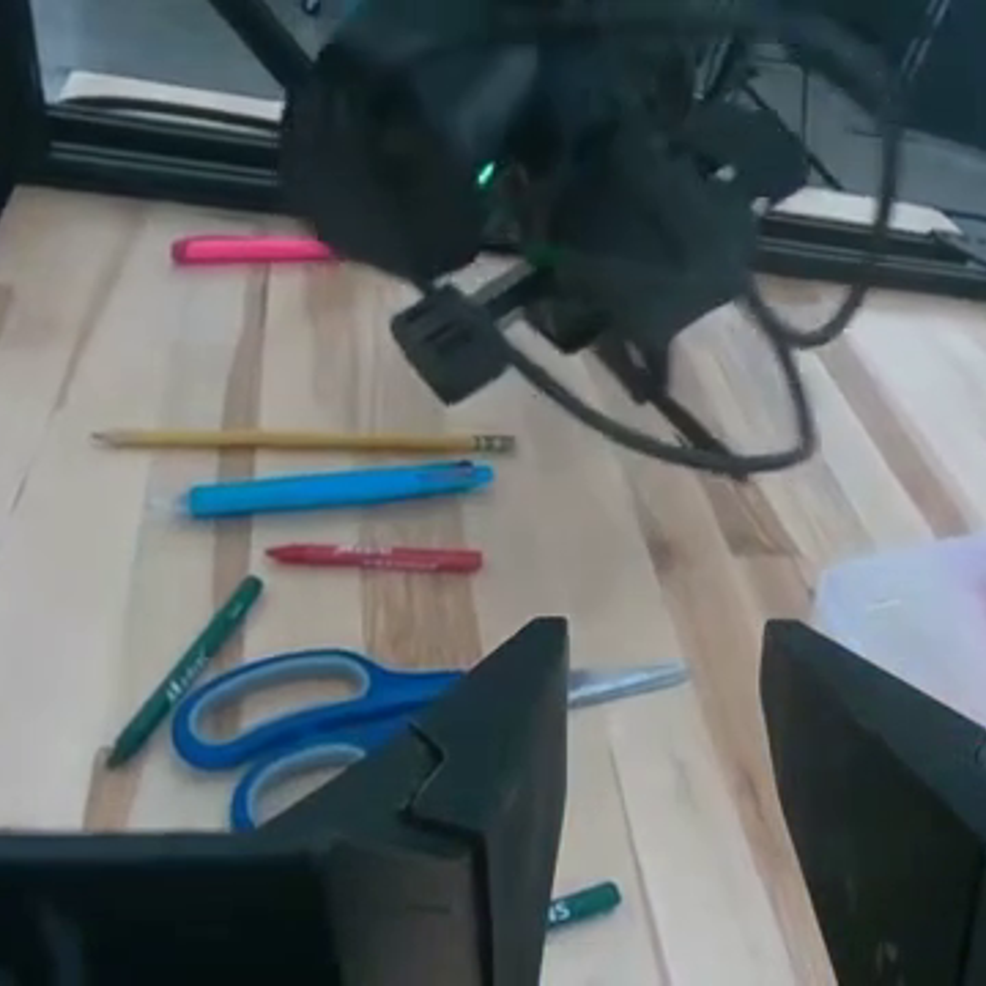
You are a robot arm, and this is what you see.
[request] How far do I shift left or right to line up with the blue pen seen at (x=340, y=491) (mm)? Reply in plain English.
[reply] In the left-right direction, the blue pen seen at (x=340, y=491) is displaced from the claw by 118 millimeters left.
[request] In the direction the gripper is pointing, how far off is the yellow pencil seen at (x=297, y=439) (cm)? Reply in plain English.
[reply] Depth-wise, along the approach, the yellow pencil seen at (x=297, y=439) lies in front of the fingers by 30.2 centimeters.
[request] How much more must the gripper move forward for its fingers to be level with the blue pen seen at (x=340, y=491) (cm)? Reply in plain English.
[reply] The fingertips would come level with the blue pen seen at (x=340, y=491) after a forward move of 27.0 centimeters.
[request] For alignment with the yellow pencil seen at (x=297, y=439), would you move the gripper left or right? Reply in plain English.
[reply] Relative to the end effector, the yellow pencil seen at (x=297, y=439) falls on the left.
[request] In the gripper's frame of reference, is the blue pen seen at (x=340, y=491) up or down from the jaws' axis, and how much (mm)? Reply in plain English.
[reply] In the end effector's frame, the vertical correction needed to align with the blue pen seen at (x=340, y=491) is 78 millimeters down.
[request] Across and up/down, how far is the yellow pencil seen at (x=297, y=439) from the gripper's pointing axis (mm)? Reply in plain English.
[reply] In gripper coordinates, pointing the fingers straight at the yellow pencil seen at (x=297, y=439) calls for a shift of 145 millimeters left and 63 millimeters down.
